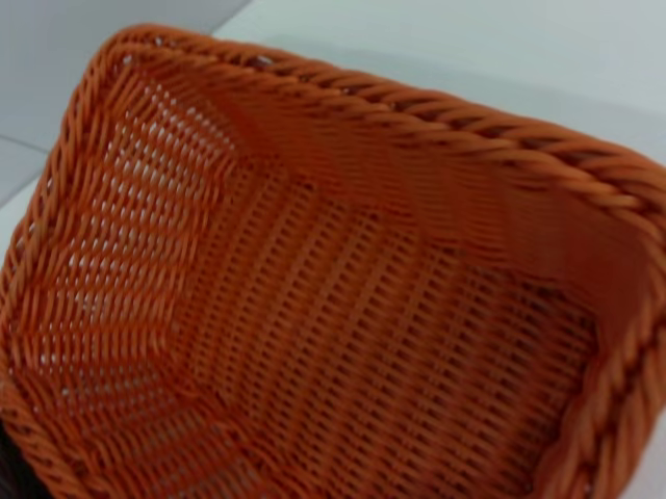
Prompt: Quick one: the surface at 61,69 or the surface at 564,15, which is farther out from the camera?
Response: surface at 61,69

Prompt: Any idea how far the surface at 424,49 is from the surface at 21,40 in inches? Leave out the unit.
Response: 9.3

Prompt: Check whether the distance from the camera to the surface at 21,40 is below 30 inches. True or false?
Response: true

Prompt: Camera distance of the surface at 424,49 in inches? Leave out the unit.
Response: 12.1

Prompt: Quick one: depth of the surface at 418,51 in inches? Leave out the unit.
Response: 12.2

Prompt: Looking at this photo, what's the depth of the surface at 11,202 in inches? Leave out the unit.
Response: 17.9

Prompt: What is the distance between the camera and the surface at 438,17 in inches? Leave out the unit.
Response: 12.1

